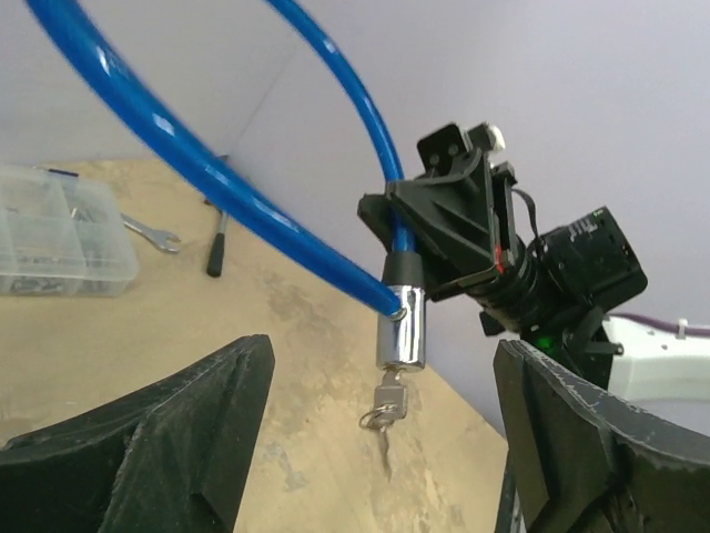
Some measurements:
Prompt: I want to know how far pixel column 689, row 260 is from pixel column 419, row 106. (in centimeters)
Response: Roughly 45.6 centimeters.

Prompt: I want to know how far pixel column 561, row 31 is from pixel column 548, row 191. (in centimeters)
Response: Roughly 22.0 centimeters.

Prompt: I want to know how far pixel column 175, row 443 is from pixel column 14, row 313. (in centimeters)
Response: Roughly 43.7 centimeters.

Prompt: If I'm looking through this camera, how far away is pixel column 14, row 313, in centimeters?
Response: 44.3 centimeters, roughly.

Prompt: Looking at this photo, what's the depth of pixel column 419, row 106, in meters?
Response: Estimated at 0.737 meters.

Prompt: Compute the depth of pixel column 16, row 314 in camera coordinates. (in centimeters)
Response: About 44.2 centimeters from the camera.

